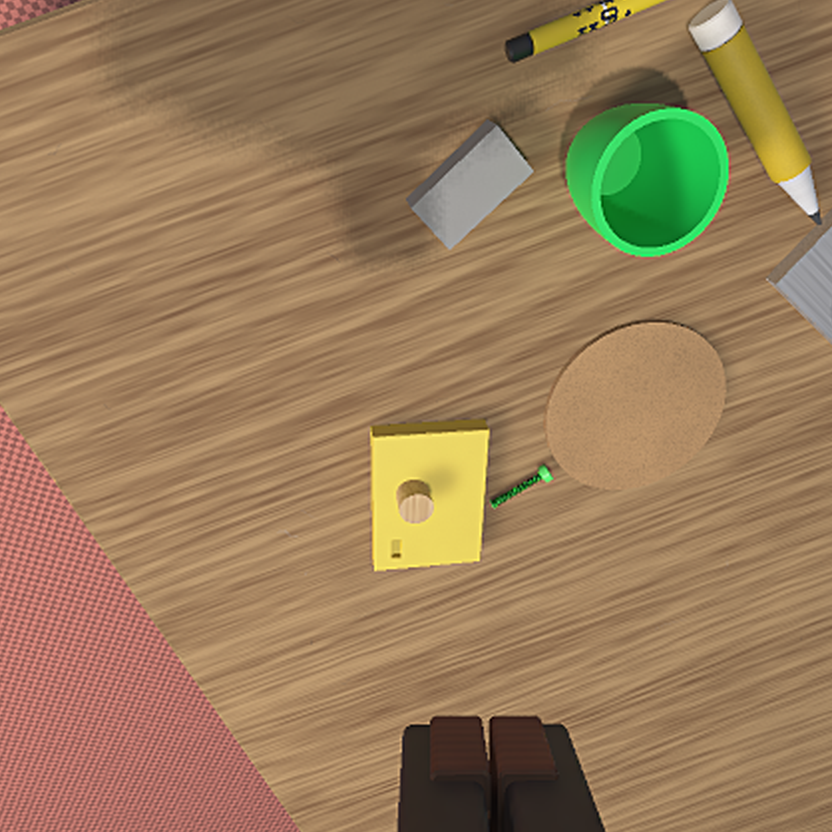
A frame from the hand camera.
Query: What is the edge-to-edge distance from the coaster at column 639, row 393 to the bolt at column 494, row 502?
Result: 6 mm
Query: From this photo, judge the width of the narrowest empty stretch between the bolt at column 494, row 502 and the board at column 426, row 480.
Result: 5 mm
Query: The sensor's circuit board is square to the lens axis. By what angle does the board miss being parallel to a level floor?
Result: 30°
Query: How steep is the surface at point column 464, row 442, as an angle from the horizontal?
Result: 1°
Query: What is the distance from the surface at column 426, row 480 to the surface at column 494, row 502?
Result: 44 mm
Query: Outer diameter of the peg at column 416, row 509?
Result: 17 mm
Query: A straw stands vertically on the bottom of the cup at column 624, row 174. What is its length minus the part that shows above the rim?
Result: 54 mm
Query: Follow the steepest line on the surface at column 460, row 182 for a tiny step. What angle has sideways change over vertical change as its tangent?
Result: 90°
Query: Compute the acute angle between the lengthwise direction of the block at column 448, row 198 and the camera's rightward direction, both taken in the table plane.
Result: 42°
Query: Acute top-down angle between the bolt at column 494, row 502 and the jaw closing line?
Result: 31°
